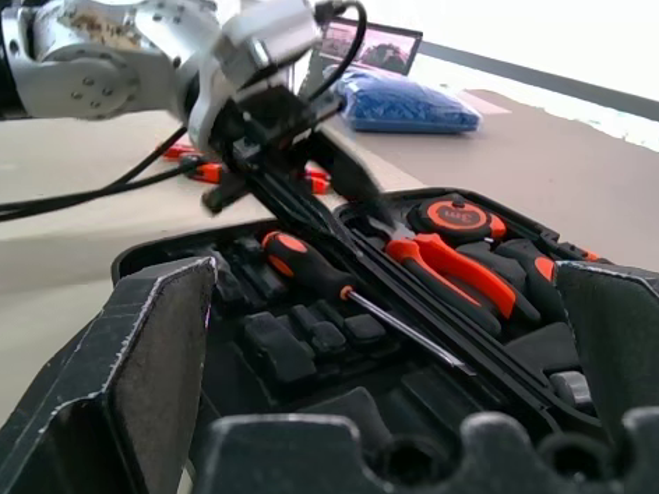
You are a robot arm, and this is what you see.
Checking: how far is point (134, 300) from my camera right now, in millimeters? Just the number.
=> 73
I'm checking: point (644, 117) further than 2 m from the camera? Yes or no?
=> No.
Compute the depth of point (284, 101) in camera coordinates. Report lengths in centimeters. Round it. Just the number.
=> 30
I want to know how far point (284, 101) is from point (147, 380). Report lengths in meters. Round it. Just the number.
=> 0.25
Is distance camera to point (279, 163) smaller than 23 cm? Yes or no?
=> No.
